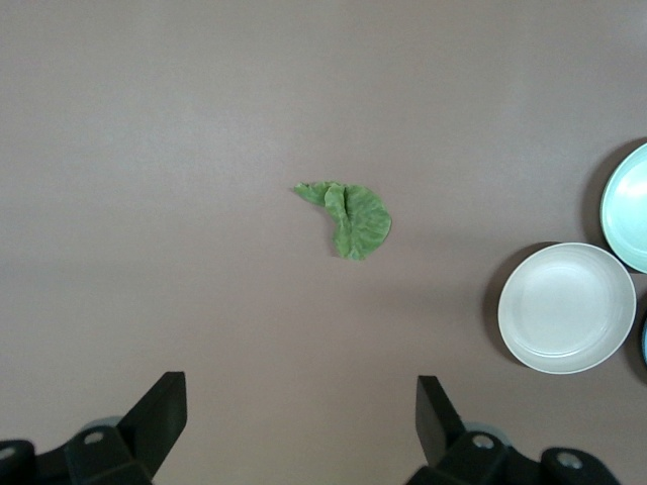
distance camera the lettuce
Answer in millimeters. The lettuce sits 567 mm from the camera.
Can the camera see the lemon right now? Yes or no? no
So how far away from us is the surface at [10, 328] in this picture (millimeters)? The distance from the camera to the surface at [10, 328] comes out to 607 mm.
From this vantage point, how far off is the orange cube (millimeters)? I don't see any orange cube in this image.
